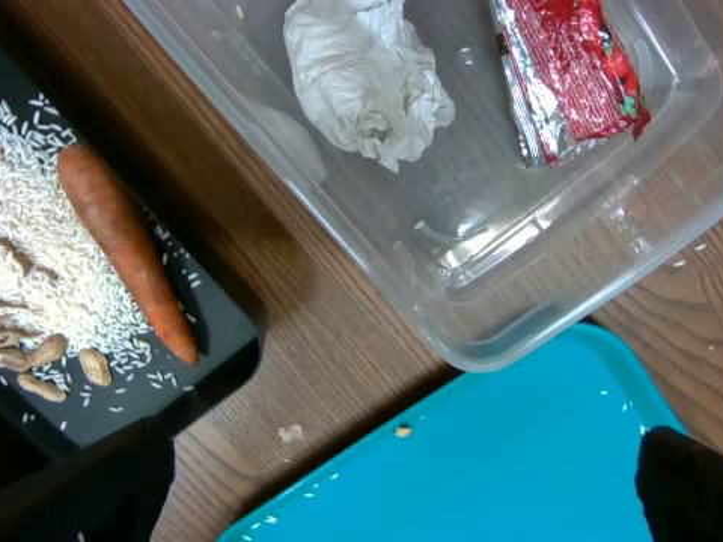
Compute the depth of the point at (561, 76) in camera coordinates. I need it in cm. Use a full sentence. The distance from the camera to the point at (561, 76) is 21.3 centimeters.
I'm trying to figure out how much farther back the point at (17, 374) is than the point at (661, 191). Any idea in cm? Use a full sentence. The depth of the point at (17, 374) exceeds that of the point at (661, 191) by 4.6 centimeters.
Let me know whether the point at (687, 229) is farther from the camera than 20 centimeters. No
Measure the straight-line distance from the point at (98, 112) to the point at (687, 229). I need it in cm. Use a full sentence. The point at (98, 112) and the point at (687, 229) sit about 28.0 centimeters from each other.
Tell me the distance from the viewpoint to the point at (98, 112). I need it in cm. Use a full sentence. The point at (98, 112) is at a depth of 26.7 centimeters.
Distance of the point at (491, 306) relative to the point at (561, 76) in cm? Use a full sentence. The distance of the point at (561, 76) from the point at (491, 306) is about 12.7 centimeters.
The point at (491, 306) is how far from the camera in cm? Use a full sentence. The point at (491, 306) has a depth from the camera of 27.7 centimeters.
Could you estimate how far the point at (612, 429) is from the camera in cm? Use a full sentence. From where the picture was taken, the point at (612, 429) is about 29.0 centimeters away.
